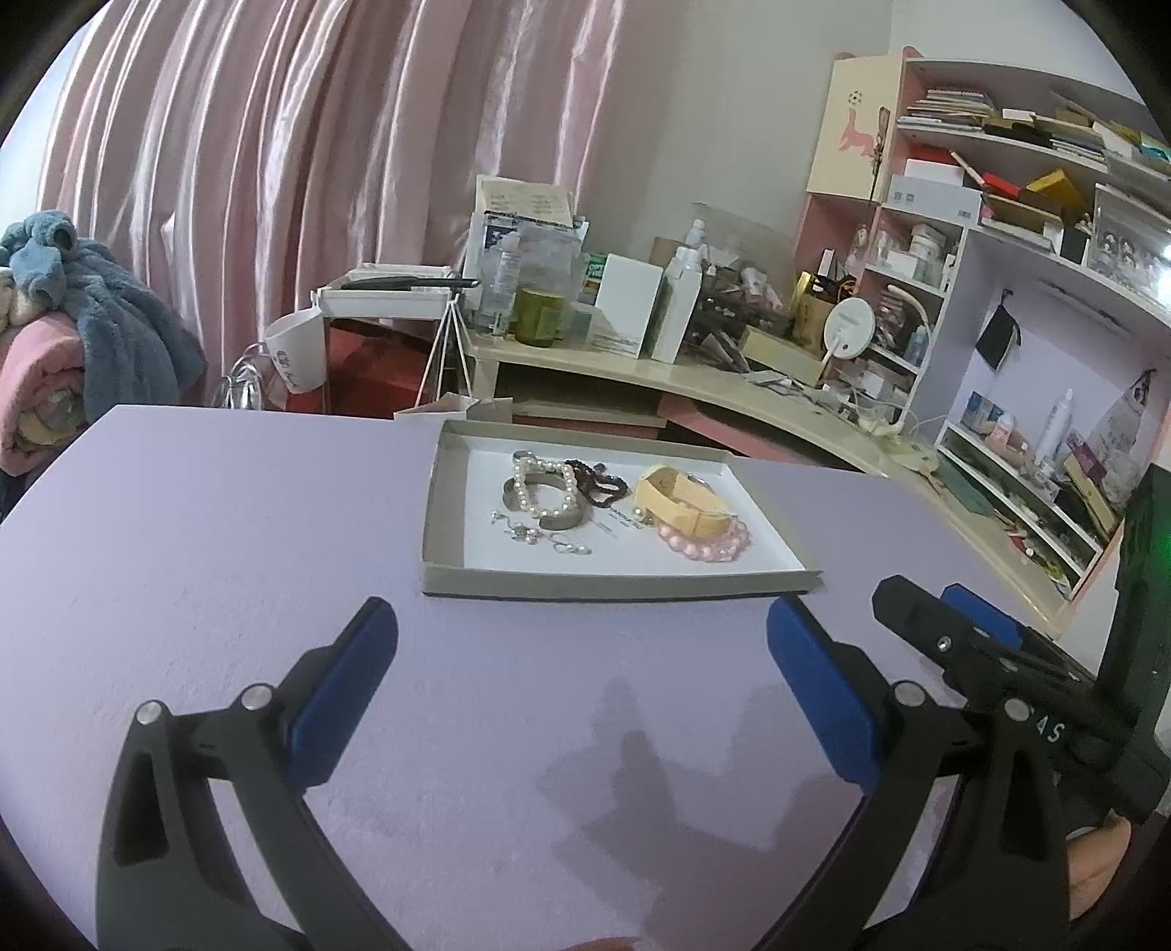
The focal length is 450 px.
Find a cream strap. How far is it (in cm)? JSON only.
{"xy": [697, 513], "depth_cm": 33.6}
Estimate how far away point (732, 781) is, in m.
0.187
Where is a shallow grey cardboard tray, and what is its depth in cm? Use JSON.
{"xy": [440, 579], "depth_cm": 24.9}
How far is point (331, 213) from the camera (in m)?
0.767
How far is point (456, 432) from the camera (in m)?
0.401
